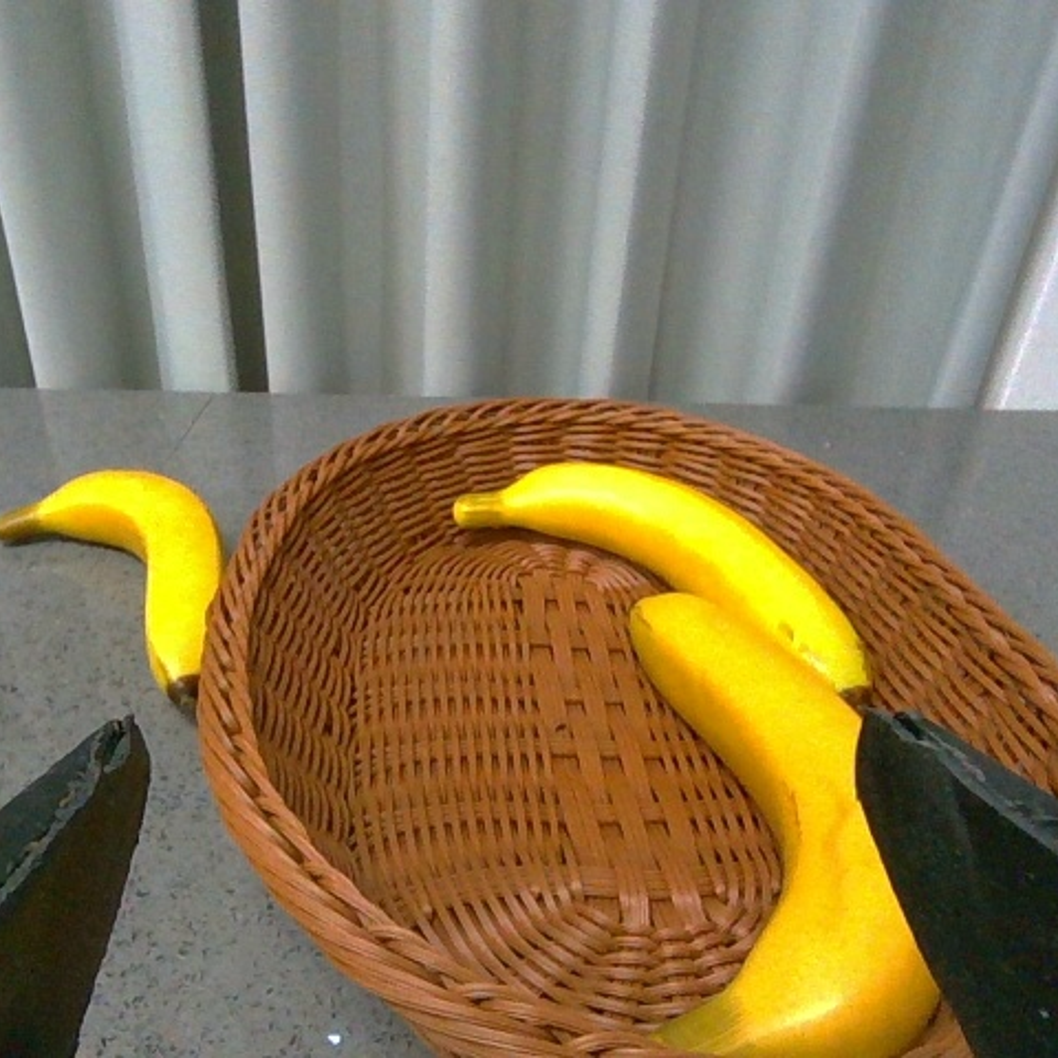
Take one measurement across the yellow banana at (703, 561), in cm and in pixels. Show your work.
True size ≈ 15.8 cm
Edge pixels: (516, 481), (852, 626)
Size in pixels = √((852 - 516)² + (626 - 481)²) = 366 px
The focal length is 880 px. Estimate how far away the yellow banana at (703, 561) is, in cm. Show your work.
Distance from the camera = focal length × true size / size in pixels = 880 × 15.8 / 366 = 38.0 cm
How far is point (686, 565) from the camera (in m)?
0.368
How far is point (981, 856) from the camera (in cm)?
8.1
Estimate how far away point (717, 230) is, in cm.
60.5
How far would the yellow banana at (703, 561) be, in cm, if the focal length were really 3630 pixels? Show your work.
Distance from the camera = focal length × true size / size in pixels = 3630 × 15.8 / 366 = 156.7 cm
